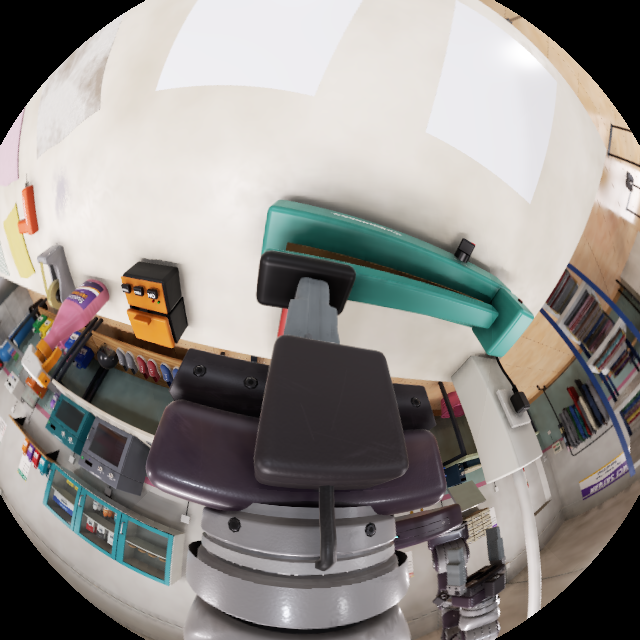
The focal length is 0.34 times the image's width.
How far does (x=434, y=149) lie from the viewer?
16.8 centimetres

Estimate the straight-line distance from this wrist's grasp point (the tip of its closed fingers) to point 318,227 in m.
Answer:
0.075

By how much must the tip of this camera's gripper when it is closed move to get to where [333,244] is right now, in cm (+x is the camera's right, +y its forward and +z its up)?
(2.0, 4.3, 5.4)

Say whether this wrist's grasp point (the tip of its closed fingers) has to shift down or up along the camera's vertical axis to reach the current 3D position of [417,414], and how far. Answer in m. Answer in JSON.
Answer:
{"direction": "down", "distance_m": 0.053}

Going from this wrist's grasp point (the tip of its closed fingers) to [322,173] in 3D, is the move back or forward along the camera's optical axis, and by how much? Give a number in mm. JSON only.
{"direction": "forward", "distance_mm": 40}

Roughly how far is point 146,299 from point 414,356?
453 mm

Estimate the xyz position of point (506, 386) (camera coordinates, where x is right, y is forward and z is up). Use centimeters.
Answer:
(39.6, 33.2, -14.1)

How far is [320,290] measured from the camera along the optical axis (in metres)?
0.137

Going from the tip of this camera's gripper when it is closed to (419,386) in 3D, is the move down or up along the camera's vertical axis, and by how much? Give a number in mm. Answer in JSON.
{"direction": "down", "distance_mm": 45}

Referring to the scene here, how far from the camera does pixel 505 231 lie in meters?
0.219

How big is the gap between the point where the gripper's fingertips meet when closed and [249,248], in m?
0.143

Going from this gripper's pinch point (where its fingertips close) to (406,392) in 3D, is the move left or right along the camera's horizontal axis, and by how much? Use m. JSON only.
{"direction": "right", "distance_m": 0.041}

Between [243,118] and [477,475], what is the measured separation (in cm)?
324.4

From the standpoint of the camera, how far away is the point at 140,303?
0.243 meters

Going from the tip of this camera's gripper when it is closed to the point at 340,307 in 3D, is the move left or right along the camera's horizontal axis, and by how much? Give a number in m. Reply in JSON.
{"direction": "right", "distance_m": 0.023}

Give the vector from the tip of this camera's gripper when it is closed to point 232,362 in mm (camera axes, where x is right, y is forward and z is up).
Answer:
(-23, -87, -32)

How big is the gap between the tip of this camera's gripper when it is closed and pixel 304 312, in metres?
0.044

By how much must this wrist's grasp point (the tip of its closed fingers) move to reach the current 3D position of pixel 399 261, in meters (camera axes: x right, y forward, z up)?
(0.089, 0.053, 0.042)

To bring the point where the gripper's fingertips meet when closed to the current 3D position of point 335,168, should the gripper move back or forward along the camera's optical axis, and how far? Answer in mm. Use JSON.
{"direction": "forward", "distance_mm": 36}

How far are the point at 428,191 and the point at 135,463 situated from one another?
2.020 meters
